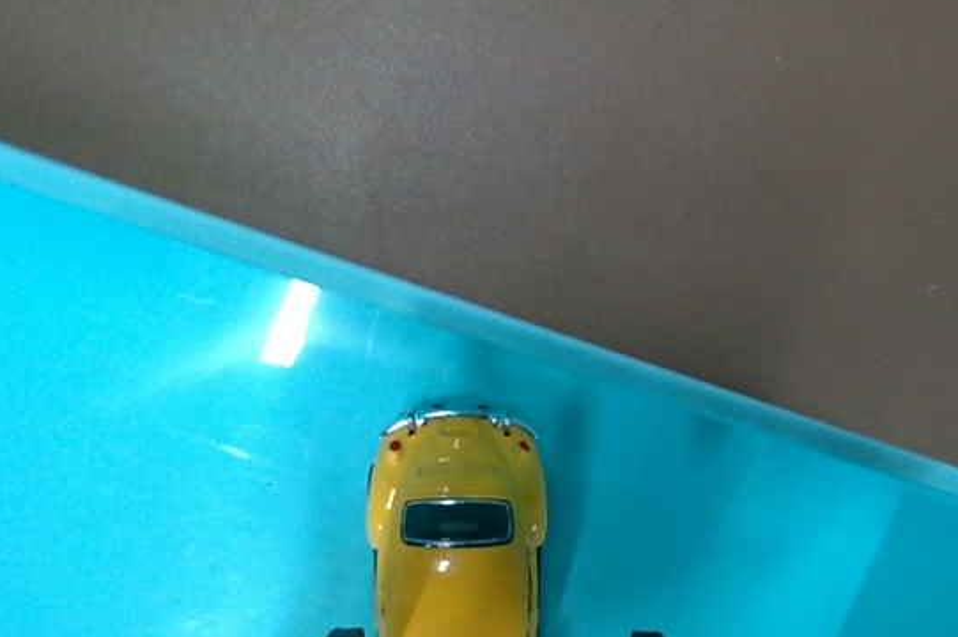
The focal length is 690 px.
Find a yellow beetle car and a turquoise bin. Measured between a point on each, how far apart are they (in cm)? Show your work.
Yellow beetle car: at (457, 489), depth: about 16.1 cm
Turquoise bin: at (177, 418), depth: about 18.4 cm
Offset across the image: about 8.0 cm
Depth offset = 18.4 - 16.1 = 2.3 cm
Total distance = sqrt(offset across the image^2 + depth offset^2) = sqrt(8.0^2 + 2.3^2) = 8.3 cm
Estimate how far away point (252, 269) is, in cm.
17.6
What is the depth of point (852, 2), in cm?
17.9
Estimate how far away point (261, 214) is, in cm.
17.3
